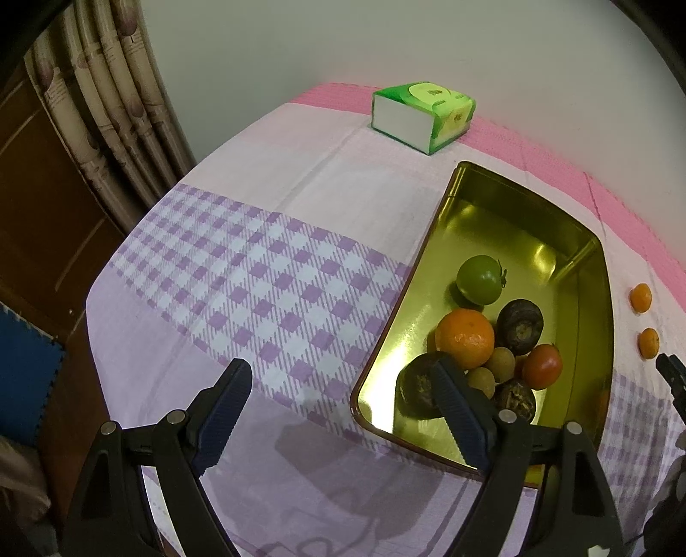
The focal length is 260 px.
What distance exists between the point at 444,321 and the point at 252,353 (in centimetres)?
13.0

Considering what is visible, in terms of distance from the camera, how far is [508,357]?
0.149 m

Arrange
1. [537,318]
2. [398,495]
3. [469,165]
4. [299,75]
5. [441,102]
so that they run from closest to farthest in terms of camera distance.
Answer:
[398,495]
[537,318]
[469,165]
[441,102]
[299,75]

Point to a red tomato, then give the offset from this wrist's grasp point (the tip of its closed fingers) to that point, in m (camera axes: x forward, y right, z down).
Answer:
(542,366), offset (0.007, 0.139, 0.017)

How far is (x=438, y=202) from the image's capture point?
244mm

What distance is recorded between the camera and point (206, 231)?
232 millimetres

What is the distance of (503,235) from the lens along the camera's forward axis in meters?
0.222

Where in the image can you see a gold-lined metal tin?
(578,274)

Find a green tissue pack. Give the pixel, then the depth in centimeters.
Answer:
(422, 115), 24.9 centimeters

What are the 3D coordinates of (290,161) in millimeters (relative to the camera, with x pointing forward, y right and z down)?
(280, -60, -150)

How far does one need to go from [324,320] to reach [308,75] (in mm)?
567

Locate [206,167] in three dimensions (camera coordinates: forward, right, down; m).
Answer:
(0.286, -0.175, -0.161)

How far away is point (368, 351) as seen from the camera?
17.5 centimetres

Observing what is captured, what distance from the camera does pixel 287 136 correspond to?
1.025ft

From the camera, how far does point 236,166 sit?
282mm

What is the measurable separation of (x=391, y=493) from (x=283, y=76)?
736 millimetres

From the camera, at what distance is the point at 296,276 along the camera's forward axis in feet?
0.665

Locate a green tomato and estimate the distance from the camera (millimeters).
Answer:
[479,279], 168 millimeters

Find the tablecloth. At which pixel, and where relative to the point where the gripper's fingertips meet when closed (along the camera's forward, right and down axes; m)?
(274, 274), offset (0.074, -0.052, -0.047)

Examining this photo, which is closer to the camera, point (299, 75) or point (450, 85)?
point (450, 85)

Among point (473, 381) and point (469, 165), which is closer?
point (473, 381)

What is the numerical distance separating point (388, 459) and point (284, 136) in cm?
37.4
